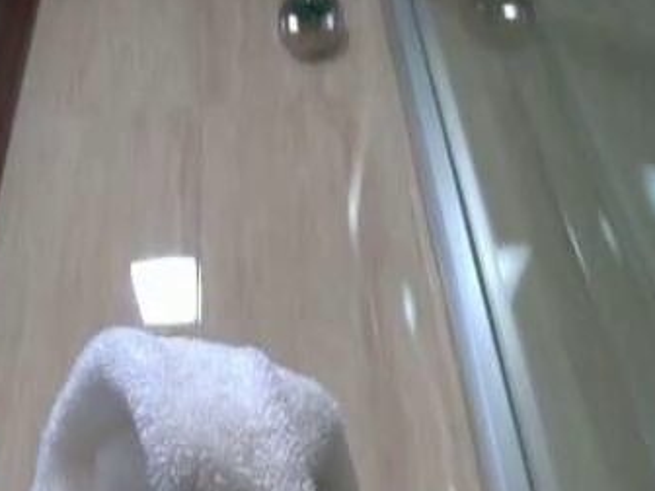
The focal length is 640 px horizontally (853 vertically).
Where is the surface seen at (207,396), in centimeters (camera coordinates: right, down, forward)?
(-3.7, 3.5, 19.0)

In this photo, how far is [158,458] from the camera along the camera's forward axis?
17.8 centimetres

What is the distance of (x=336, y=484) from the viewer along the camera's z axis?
0.202 meters

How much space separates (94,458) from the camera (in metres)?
0.210

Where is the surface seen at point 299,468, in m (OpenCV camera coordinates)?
(-0.009, 0.050, 0.187)

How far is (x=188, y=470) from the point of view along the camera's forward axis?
17.6 cm

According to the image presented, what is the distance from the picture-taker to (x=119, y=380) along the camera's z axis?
19.5 cm

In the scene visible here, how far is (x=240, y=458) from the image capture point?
18.0cm

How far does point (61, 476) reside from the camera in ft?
0.690

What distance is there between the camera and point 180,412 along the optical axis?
184 millimetres

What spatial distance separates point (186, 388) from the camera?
0.191m
